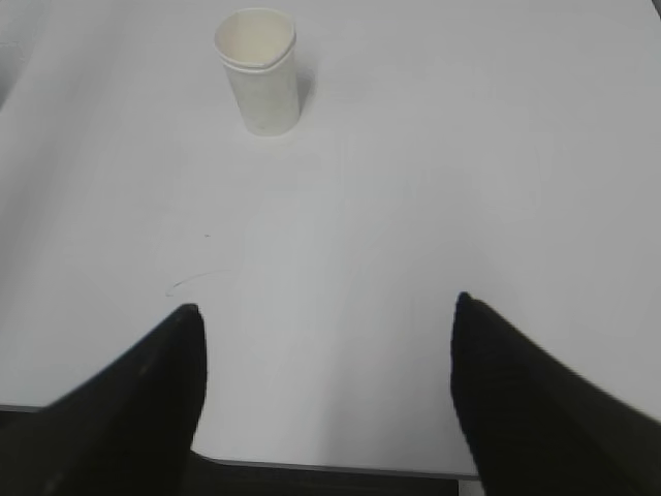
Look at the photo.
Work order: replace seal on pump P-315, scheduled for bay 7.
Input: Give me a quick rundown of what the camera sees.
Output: A mostly bare, pale surface fills the view, with a white, tapered cup-like object near the top left. Two dark gripper fingers reach in from the bottom corners. There are a few faint dark marks on the surface, and a dark area shows past its near edge.
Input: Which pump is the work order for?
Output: The work order is for pump P-315.
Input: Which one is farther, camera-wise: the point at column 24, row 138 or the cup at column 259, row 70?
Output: the point at column 24, row 138
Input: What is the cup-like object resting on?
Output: It's on the pale, flat surface.
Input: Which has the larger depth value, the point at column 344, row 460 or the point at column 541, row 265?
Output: the point at column 541, row 265
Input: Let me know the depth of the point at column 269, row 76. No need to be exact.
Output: around 41 centimeters
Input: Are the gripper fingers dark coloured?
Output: Yes, they're dark.
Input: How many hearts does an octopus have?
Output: An octopus has three hearts.
